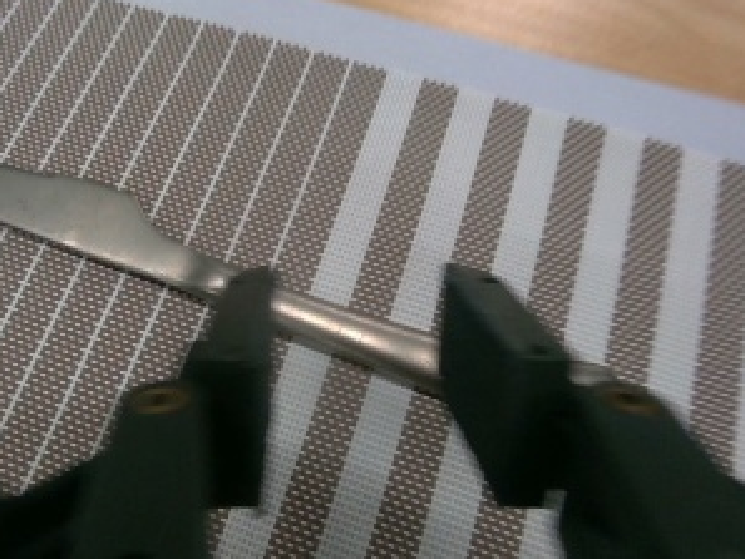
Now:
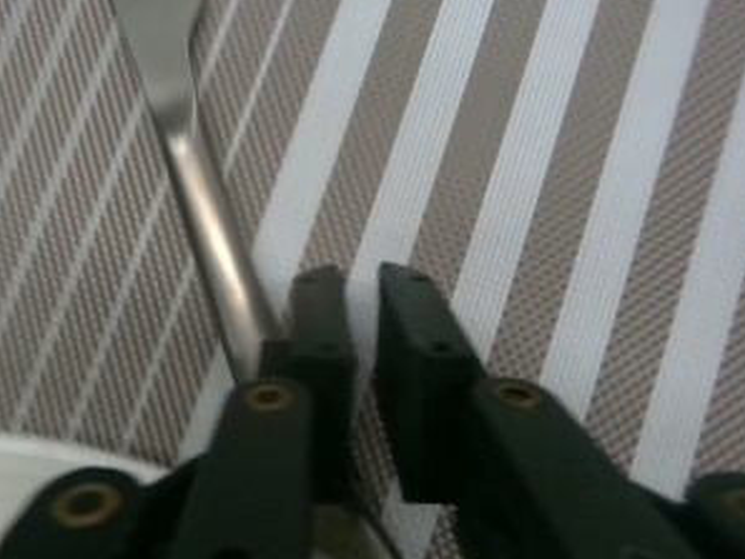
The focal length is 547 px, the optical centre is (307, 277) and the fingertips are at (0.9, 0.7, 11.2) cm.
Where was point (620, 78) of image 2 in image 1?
[581, 215]
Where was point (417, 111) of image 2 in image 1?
[427, 227]
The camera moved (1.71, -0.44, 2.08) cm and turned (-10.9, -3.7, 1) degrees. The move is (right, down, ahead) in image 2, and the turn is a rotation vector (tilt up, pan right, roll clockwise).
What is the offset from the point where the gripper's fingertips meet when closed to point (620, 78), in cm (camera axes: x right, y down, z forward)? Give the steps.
Match in image 1: (581, 215)
Lens distortion: small, but the point shifts too little to triangulate reliably
Depth by eye: about 12.5 cm
Right of the camera = (x - centre x) * depth / focal length = (620 - 307) * 12.5 / 547 = 7.2 cm
Down from the camera = (y - centre y) * depth / focal length = (78 - 277) * 12.5 / 547 = -4.5 cm
Offset = (right, down, depth) - fingertips = (7.2, -4.5, 12.5) - (0.9, 0.7, 11.2) = (6.3, -5.2, 1.3) cm
Would closing now pinch that exact spot? no
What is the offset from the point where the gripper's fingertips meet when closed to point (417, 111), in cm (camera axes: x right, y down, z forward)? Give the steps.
Match in image 1: (427, 227)
Lens distortion: small
With the camera's turn undone = (427, 227) rotated by (10.9, 3.7, -1) degrees = (468, 114)
Disparity in x = 468 - 417 = 51 px
Pixels from centre = 468 - 307 = 161 px
Depth = (focal length * move right - pixels from centre * move ahead) / disparity = (547 * 1.71 - 161 * 2.08) / 51 = (935.37 - 334.88) / 51 = 600.49 / 51 = 11.8 cm
Right of the camera = (x - centre x) * depth / focal length = (417 - 307) * 11.8 / 547 = 2.4 cm
Down from the camera = (y - centre y) * depth / focal length = (111 - 277) * 11.8 / 547 = -3.6 cm
Offset = (right, down, depth) - fingertips = (2.4, -3.6, 11.8) - (0.9, 0.7, 11.2) = (1.5, -4.3, 0.6) cm
Would closing now pinch that exact spot? no
